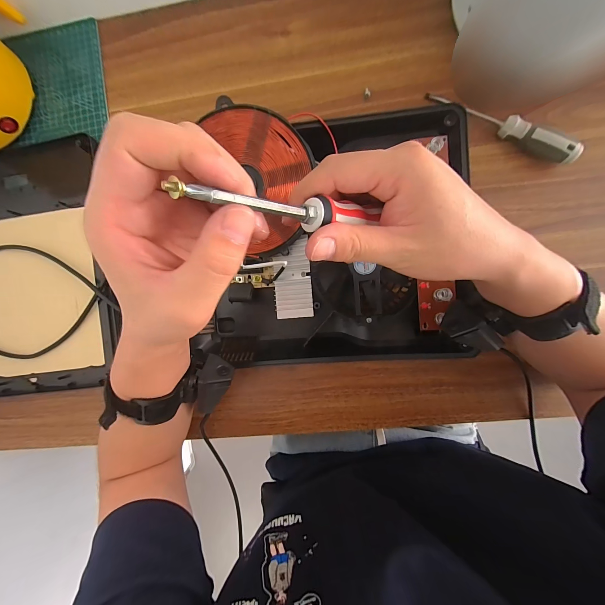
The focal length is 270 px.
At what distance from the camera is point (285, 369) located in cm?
36.0

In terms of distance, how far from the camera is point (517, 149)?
1.084ft

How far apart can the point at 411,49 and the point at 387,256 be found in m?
0.361

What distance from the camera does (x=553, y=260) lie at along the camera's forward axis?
0.180m

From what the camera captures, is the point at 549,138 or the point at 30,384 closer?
the point at 549,138

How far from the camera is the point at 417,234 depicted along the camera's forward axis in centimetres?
15.7

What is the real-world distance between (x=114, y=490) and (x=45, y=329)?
0.903 ft

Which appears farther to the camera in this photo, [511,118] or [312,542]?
[511,118]

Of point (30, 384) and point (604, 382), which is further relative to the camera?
point (30, 384)

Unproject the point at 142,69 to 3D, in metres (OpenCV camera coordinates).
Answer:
(-0.224, -0.325, 0.378)

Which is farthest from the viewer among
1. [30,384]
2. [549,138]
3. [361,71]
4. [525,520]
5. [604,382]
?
[30,384]

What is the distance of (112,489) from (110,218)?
300mm

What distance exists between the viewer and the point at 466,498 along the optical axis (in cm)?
25.1

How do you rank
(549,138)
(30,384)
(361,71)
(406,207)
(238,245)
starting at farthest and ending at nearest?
(30,384), (361,71), (549,138), (406,207), (238,245)

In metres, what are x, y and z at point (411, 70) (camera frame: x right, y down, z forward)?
(0.140, -0.299, 0.350)

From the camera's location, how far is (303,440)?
1.445 feet

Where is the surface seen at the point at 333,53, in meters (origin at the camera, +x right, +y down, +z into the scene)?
(0.041, -0.329, 0.359)

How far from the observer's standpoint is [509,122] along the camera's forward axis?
12.59 inches

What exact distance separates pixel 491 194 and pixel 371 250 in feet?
0.976

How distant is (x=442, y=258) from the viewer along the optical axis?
0.162 meters

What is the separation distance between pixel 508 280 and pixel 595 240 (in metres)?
0.282

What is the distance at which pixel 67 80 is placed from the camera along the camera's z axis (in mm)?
388

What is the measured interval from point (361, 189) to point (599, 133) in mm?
412
